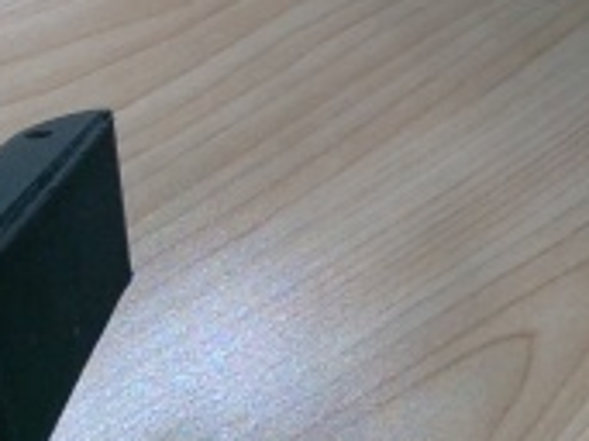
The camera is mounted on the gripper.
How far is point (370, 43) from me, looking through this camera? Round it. The camera is 20 centimetres from point (370, 43).
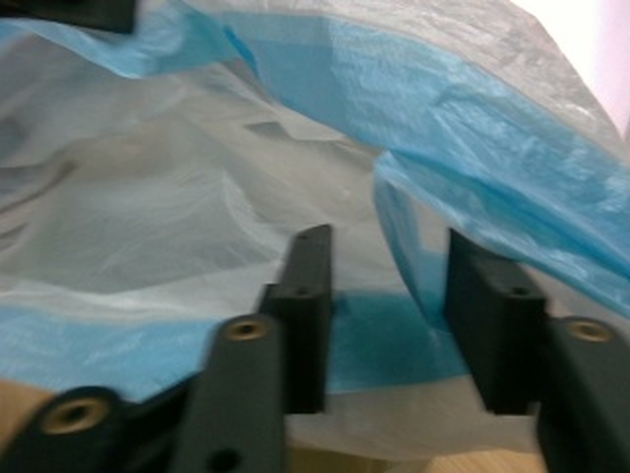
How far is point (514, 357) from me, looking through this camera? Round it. The camera is 7 centimetres from point (514, 357).
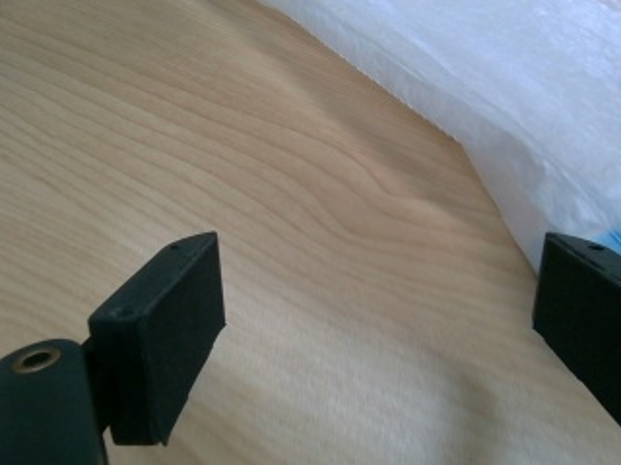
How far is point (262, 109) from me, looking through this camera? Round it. The camera is 20 centimetres from point (262, 109).
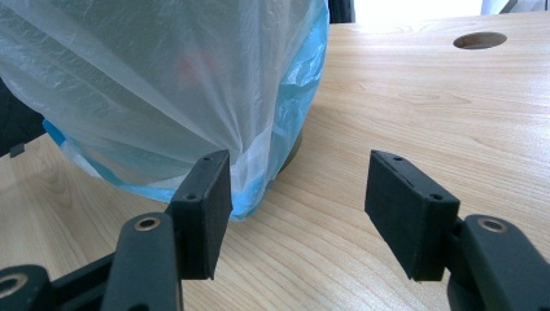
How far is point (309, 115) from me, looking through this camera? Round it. The camera is 30 centimetres from point (309, 115).
